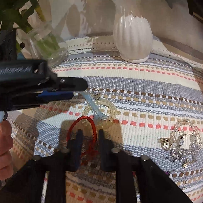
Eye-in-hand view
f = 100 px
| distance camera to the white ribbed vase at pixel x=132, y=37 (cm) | 15.1 |
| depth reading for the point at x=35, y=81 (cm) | 6.1 |
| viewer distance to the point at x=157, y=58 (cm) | 20.9 |
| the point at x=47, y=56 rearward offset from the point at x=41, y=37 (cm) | 6.7 |
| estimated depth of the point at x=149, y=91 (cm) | 15.5 |
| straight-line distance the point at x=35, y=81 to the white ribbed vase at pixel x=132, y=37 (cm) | 18.1 |
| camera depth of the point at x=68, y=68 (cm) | 25.1 |
